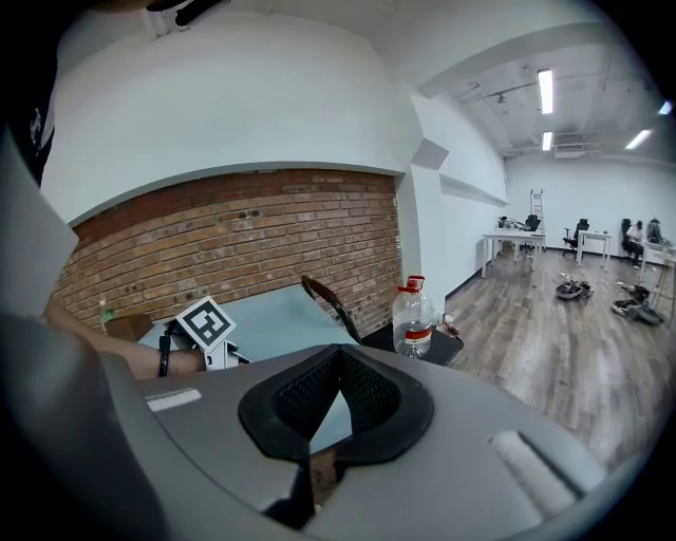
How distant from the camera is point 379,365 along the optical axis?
0.258ft

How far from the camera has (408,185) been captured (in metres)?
1.097

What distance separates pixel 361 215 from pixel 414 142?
67.6 cm

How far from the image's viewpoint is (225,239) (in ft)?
2.338

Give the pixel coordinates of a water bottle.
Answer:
(411, 316)

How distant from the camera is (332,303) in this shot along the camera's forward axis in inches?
18.77

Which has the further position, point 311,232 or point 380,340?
point 380,340

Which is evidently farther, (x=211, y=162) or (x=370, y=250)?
(x=370, y=250)

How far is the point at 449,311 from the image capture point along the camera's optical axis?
5.244 ft

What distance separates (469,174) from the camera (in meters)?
1.634

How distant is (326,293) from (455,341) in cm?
106.0

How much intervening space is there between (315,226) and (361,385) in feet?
3.042

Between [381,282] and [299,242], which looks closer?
[299,242]

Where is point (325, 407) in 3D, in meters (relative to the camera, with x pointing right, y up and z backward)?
(-0.010, -0.093, -0.086)

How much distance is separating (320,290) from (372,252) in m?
0.708

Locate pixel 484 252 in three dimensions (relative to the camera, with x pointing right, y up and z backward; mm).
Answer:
(2622, 292, -2321)

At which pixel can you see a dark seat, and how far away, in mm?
(444, 349), 898 mm

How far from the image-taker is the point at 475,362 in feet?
2.851

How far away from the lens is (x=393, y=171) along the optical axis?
1.032 m
